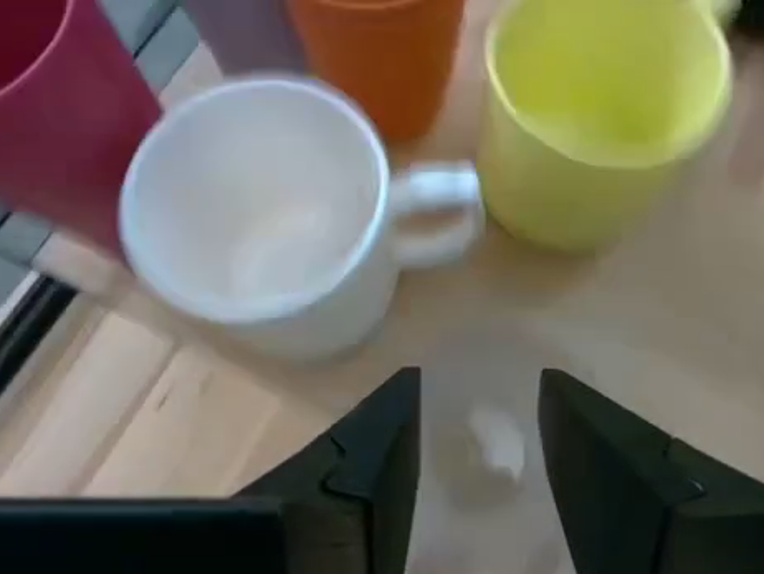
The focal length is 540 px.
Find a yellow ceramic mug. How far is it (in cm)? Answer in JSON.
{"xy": [607, 66], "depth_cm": 22.2}
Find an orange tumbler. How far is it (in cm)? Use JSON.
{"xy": [379, 42], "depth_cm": 19.7}
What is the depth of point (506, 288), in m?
0.26
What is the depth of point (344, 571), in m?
0.05
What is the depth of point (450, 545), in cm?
22.6
